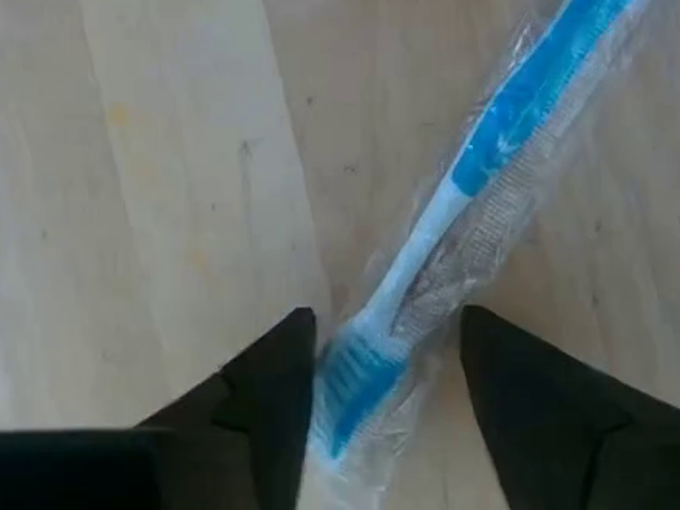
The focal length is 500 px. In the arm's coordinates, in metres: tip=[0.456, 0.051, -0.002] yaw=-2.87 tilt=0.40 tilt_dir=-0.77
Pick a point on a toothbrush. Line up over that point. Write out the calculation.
Toothbrush: at (363, 360)
Spot straight below the gripper: (385, 323)
Offset right in the image ≈ -0.004 m
Offset up in the image ≈ -0.007 m
Image right, in the arm's axes = (cos(yaw), sin(yaw)) = (cos(-2.87), sin(-2.87)) = (-0.963, -0.268)
Image up, in the arm's axes = (-sin(yaw), cos(yaw)) = (0.268, -0.963)
Move = offset right · image right + offset up · image up = -0.004 · (-0.963, -0.268) + (-0.007) · (0.268, -0.963) = (0.002, 0.008) m
New position = tip + move = (0.456, 0.051) + (0.002, 0.008) = (0.458, 0.059) m
Length of the move = √(0.002² + 0.008²) = 0.008 m
Lined up before moving (within 0.02 m)? 0.008 < 0.02, so yes
